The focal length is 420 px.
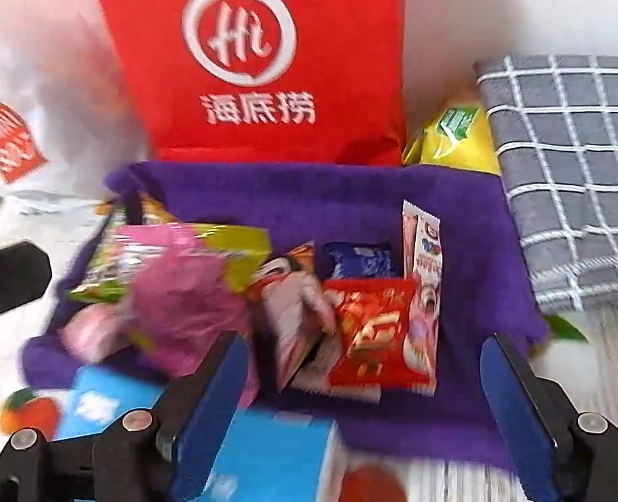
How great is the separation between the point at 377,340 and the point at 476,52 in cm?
28.3

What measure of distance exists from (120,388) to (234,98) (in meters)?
0.223

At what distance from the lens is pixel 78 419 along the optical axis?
0.196 m

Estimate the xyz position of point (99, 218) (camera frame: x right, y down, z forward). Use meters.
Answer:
(-0.217, -0.030, 0.392)

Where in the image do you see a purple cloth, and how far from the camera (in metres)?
(466, 420), 0.202 metres

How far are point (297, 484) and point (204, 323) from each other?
9.7 cm

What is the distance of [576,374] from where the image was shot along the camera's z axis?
0.223 meters

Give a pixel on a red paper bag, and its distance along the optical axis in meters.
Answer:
(256, 20), 0.250 meters

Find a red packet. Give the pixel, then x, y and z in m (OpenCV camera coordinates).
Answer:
[374,332], at (0.035, 0.045, 0.224)

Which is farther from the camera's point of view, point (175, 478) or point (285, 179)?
point (285, 179)

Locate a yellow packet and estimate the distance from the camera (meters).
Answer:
(459, 142), 0.318 meters

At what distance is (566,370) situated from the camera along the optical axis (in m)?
0.227

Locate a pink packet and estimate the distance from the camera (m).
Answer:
(188, 305), 0.212 m

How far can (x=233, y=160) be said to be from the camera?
358mm

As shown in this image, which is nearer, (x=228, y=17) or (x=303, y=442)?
(x=303, y=442)

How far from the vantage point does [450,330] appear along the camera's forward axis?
9.96 inches

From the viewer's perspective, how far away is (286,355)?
225 mm

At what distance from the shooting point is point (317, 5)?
0.235 meters

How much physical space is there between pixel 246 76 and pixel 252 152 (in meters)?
0.074

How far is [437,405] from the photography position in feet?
0.746

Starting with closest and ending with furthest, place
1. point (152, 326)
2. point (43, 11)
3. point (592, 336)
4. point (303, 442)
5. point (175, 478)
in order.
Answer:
point (175, 478) < point (303, 442) < point (152, 326) < point (592, 336) < point (43, 11)

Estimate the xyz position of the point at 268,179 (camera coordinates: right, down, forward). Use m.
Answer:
(-0.034, -0.060, 0.350)
